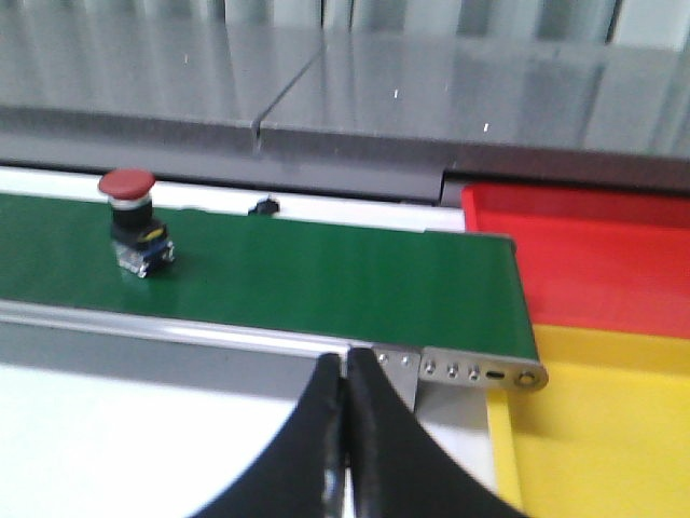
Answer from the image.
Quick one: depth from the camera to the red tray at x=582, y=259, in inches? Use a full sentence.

In this image, the depth of the red tray at x=582, y=259 is roughly 22.1in.

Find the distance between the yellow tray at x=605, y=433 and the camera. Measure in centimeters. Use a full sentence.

Measured from the camera, the yellow tray at x=605, y=433 is 37.9cm away.

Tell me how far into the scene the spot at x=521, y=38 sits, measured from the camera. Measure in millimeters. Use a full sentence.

The range from the camera to the spot at x=521, y=38 is 1115mm.

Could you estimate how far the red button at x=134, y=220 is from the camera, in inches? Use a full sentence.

The red button at x=134, y=220 lies at roughly 15.6in from the camera.

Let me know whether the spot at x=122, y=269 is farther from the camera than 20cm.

Yes

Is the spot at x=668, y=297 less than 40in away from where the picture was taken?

Yes

